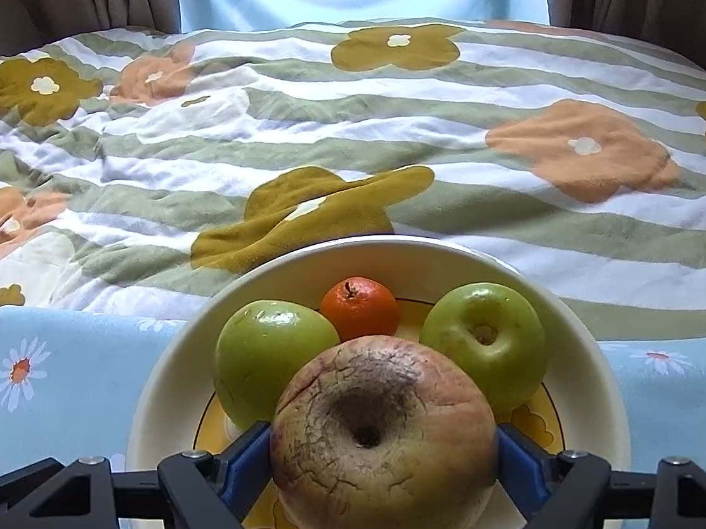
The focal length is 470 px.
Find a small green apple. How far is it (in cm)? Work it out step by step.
Location: (485, 326)
Opposite edges: (446, 294), (539, 385)
Apparent size = √((539 − 446)² + (385 − 294)²) = 130 px
Real size ≈ 4.9 cm
Depth = focal length × real size / apparent size = 470 × 4.9 / 130 = 17.7 cm
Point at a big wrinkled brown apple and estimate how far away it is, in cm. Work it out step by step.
Location: (382, 453)
Opposite edges: (270, 449), (495, 445)
Apparent size = √((495 − 270)² + (449 − 445)²) = 225 px
Real size ≈ 5.8 cm
Depth = focal length × real size / apparent size = 470 × 5.8 / 225 = 12.1 cm
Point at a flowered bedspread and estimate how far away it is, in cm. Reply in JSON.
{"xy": [122, 172], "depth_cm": 70.6}
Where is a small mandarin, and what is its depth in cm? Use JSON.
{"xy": [358, 307], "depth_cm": 20.5}
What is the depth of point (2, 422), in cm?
21.9
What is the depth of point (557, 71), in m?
0.745
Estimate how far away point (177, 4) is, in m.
1.151
